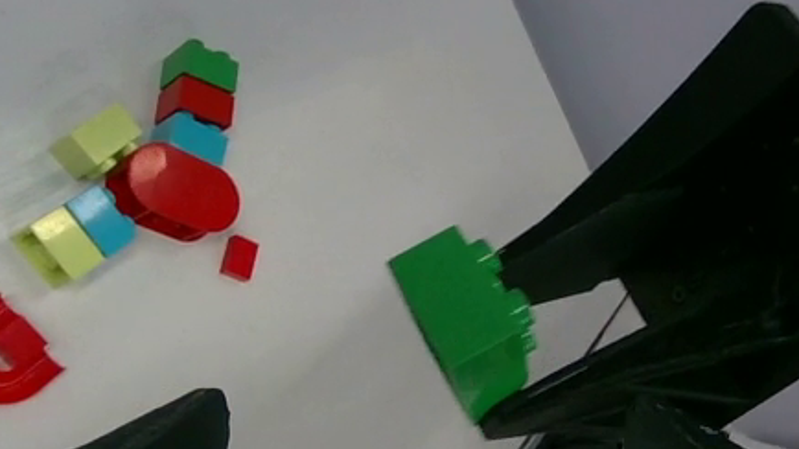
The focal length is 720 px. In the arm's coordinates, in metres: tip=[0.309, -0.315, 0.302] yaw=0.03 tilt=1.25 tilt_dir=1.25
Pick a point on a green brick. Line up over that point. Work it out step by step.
Green brick: at (474, 322)
Spot straight below the gripper: (14, 444)
Offset right in the picture ≈ 0.014 m
Offset up in the picture ≈ 0.019 m
Picture right, in the arm's axes = (cos(yaw), sin(yaw)) = (cos(0.03), sin(0.03)) = (1.000, 0.030)
Picture up, in the arm's axes = (-sin(yaw), cos(yaw)) = (-0.030, 1.000)
Move = offset right * picture right + offset up * picture up = 0.014 * (1.000, 0.030) + 0.019 * (-0.030, 1.000) = (0.013, 0.019) m
New position = tip + move = (0.309, -0.315) + (0.013, 0.019) = (0.322, -0.296) m
Distance to move = sqrt(0.013^2 + 0.019^2) = 0.023 m
Lined up already (within 0.02 m)? 0.023 >= 0.02, so no
